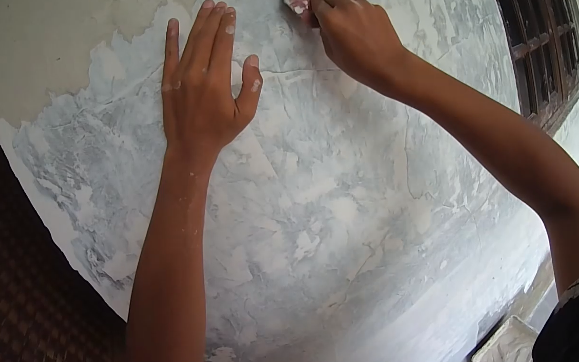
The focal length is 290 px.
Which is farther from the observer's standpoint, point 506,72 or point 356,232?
point 506,72

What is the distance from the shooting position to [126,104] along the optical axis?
275 millimetres

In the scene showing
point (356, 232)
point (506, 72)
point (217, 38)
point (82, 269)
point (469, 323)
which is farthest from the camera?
point (469, 323)

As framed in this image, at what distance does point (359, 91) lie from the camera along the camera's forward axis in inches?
14.84

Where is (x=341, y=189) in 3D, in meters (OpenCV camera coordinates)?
(0.073, 0.012, 0.406)

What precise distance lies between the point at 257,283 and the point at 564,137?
1.168 m

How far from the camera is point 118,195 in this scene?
0.968ft

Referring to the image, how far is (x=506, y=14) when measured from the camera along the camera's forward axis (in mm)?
526

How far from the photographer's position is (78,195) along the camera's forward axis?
0.897 feet

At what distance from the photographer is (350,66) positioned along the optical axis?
28.1 cm

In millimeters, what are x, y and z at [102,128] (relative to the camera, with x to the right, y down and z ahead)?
(-206, -59, 270)

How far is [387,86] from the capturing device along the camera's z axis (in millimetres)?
269

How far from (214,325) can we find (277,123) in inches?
11.77

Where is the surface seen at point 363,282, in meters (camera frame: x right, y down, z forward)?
(0.127, 0.173, 0.468)

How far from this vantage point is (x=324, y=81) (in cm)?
35.6

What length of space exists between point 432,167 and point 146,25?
0.476 meters

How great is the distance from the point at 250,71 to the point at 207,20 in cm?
7.2

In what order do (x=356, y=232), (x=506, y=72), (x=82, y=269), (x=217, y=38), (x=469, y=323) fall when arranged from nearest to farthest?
(x=217, y=38) → (x=82, y=269) → (x=356, y=232) → (x=506, y=72) → (x=469, y=323)

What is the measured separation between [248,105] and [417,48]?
0.303 m

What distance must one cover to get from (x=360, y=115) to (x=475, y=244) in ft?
1.530

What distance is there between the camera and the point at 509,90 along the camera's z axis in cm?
51.9

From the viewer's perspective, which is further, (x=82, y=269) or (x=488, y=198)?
(x=488, y=198)
